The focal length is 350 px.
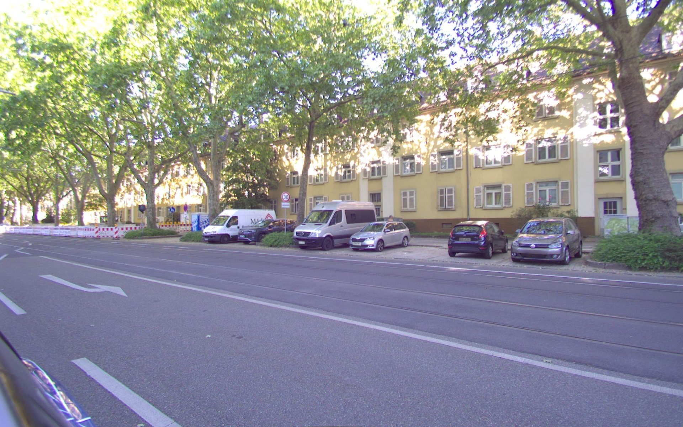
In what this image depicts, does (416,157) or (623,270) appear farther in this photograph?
(416,157)

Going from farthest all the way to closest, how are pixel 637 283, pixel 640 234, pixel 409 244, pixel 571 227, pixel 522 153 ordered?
pixel 522 153
pixel 409 244
pixel 571 227
pixel 640 234
pixel 637 283

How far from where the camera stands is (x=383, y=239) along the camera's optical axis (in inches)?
701

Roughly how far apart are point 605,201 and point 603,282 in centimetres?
1773

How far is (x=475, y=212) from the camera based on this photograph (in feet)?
87.6

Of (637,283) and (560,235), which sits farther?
(560,235)

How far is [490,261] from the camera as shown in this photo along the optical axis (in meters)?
13.5

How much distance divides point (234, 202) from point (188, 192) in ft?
64.2

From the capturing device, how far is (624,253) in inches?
434

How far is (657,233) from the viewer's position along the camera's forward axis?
1143 centimetres

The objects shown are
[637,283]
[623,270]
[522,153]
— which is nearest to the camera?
[637,283]

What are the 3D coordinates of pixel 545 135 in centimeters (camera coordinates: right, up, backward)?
(1408, 500, -2390)

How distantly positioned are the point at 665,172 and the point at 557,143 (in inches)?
514

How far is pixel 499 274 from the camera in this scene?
9.09 m

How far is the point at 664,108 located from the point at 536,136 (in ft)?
43.4

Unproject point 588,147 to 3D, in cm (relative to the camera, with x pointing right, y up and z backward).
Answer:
(1584, 395, -2225)

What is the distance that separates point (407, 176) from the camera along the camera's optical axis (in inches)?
1191

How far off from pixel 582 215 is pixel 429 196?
1037 centimetres

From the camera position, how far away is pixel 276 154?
4071 centimetres

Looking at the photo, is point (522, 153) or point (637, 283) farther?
point (522, 153)

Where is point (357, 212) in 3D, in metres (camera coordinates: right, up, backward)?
(1.24, -0.01, -20.66)

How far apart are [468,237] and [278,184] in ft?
95.9

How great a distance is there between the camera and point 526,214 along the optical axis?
22.5 m
